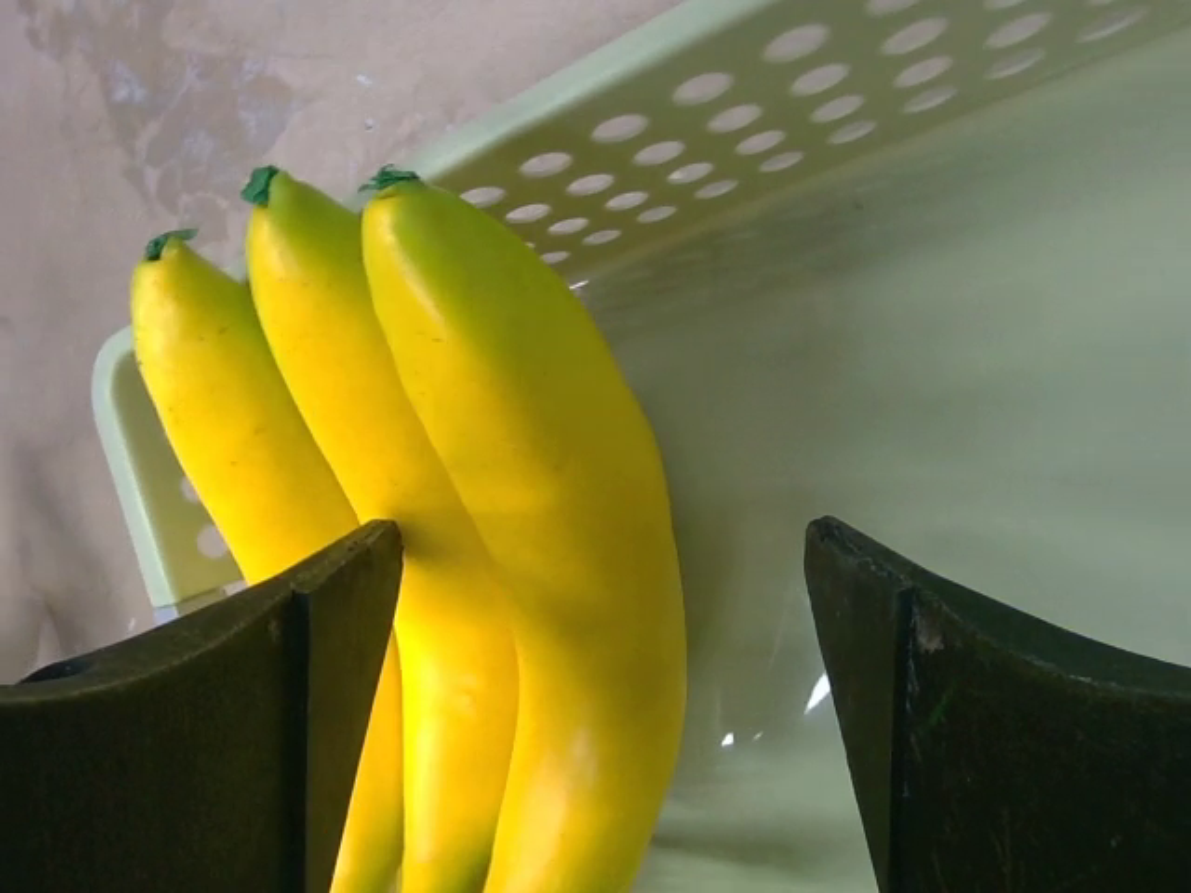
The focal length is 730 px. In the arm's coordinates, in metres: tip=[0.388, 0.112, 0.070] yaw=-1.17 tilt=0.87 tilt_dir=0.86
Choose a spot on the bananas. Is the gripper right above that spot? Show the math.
Bananas: at (466, 466)
Spot straight below the gripper: (602, 533)
Gap right in the picture ≈ -0.009 m
Gap up in the picture ≈ 0.018 m
Picture right, in the arm's axes = (cos(yaw), sin(yaw)) = (cos(-1.17), sin(-1.17)) = (0.390, -0.921)
Picture up, in the arm's axes = (-sin(yaw), cos(yaw)) = (0.921, 0.390)
Move = gap right × picture right + gap up × picture up = -0.009 × (0.390, -0.921) + 0.018 × (0.921, 0.390) = (0.013, 0.015) m
Goal = tip + move = (0.388, 0.112) + (0.013, 0.015) = (0.401, 0.127) m
Length of the move = √(0.013² + 0.015²) = 0.01985 m
Lined up (within 0.02 m)? 0.01985 < 0.02, so yes
